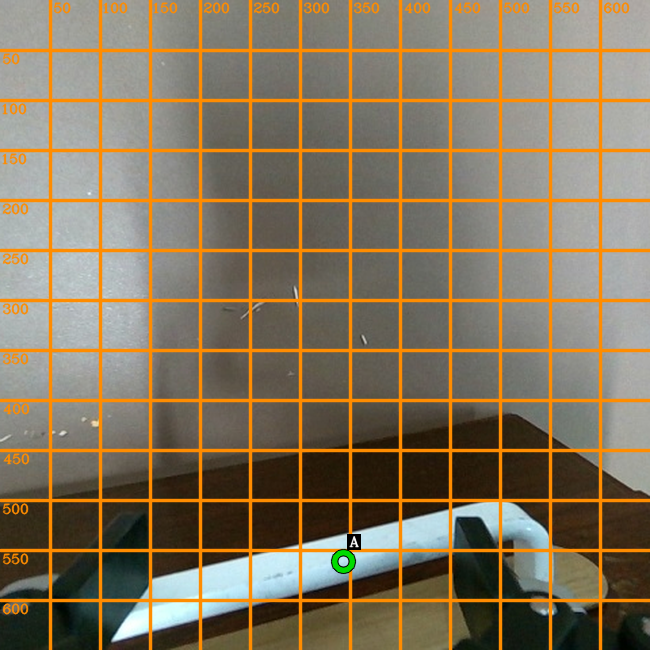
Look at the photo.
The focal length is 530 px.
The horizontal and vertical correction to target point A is 1.3 centimetres right and 0.4 centimetres down.
